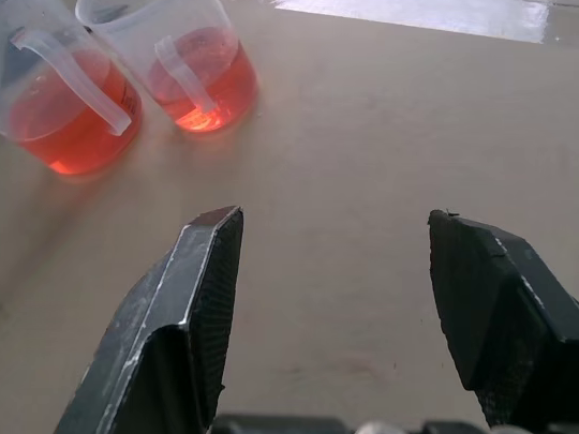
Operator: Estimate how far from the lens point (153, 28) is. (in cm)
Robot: 21.1
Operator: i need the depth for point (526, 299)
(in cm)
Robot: 6.5
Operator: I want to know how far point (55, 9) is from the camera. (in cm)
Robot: 23.3
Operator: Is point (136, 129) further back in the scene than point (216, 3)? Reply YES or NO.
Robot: YES
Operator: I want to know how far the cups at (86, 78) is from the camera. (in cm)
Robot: 24.4
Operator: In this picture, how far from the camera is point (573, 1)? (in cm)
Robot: 22.2
